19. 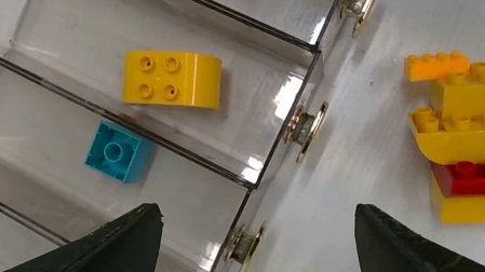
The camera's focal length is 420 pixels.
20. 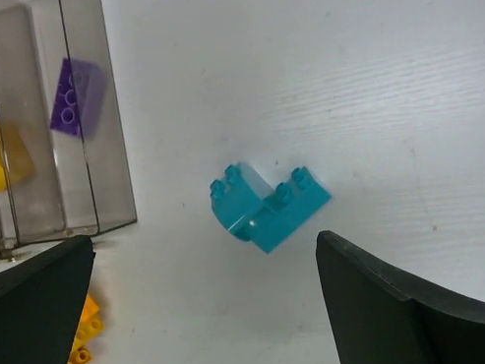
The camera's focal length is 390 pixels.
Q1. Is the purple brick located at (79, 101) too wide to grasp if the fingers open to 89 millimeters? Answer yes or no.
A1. No.

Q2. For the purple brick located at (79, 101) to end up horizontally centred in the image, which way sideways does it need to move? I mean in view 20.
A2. right

